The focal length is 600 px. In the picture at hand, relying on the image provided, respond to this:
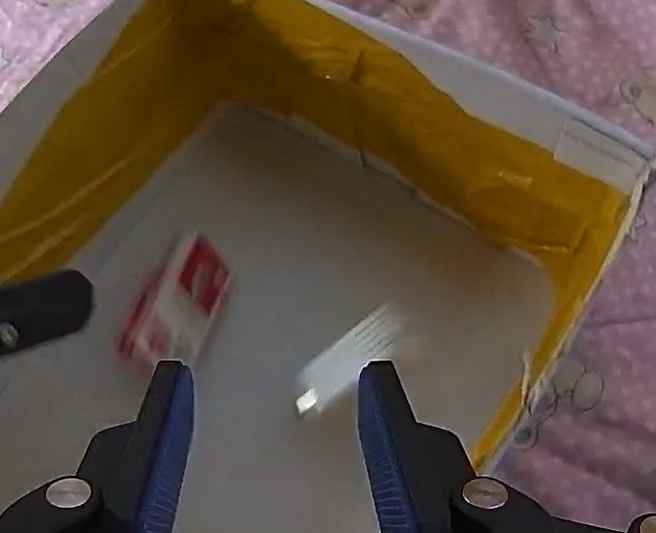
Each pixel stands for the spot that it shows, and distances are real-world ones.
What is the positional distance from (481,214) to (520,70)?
0.357ft

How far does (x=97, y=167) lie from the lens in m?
0.283

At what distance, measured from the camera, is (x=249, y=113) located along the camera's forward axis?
0.336 meters

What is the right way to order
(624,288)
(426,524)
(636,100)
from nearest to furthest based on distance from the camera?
(426,524) < (624,288) < (636,100)

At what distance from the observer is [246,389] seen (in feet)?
0.930

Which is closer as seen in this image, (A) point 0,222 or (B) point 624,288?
(A) point 0,222

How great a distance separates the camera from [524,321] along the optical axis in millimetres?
276

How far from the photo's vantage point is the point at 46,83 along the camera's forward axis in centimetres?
22.9

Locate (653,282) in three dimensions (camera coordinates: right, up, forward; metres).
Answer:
(0.167, -0.010, 0.275)

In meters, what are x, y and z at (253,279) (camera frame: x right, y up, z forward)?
(-0.037, -0.007, 0.304)

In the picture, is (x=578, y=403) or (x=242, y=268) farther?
(x=242, y=268)

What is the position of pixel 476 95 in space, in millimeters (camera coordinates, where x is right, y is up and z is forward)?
(55, 61, 208)

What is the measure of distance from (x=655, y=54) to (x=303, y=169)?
0.229 meters

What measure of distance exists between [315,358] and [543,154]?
141mm

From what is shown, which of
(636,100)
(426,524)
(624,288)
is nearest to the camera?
(426,524)

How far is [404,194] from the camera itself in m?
0.311

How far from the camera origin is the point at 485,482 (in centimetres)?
8.4

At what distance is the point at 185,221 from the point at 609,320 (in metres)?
0.227

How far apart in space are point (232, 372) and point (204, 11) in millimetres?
177

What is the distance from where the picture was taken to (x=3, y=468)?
281 mm

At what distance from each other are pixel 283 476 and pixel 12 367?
0.543 ft

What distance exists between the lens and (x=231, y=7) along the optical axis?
25.1 centimetres

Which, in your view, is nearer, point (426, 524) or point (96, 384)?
point (426, 524)
